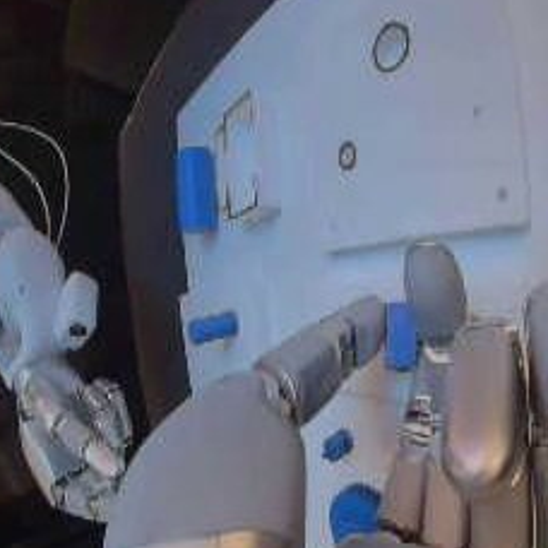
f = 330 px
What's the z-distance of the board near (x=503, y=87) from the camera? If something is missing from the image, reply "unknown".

10.7 centimetres

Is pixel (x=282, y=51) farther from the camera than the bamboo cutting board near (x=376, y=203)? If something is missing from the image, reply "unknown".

unknown

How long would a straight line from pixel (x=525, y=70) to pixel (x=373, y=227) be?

9.3 centimetres

